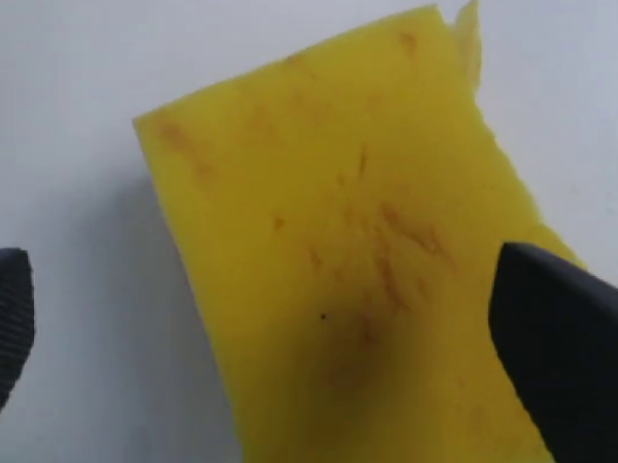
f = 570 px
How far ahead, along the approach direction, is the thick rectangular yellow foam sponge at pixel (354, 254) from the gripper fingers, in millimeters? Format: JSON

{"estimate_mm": 33}

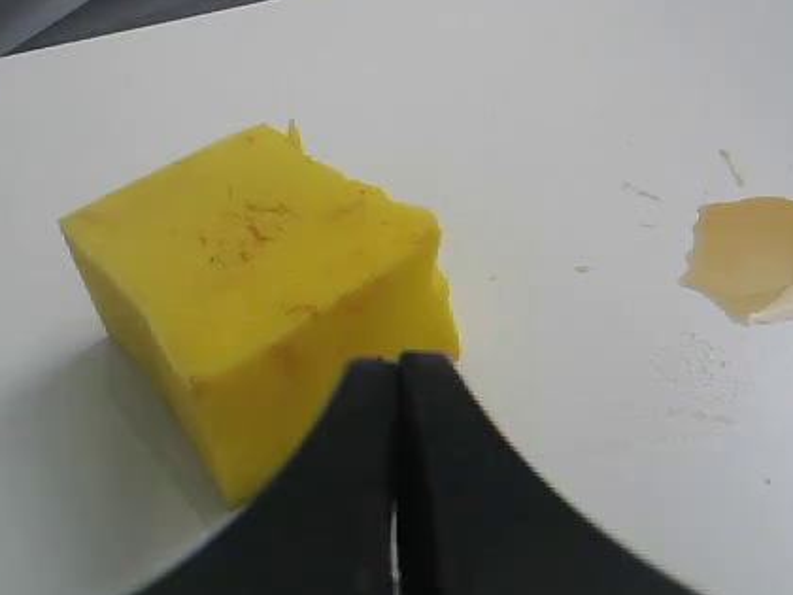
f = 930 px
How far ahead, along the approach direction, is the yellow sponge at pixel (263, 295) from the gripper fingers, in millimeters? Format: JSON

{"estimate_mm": 178}

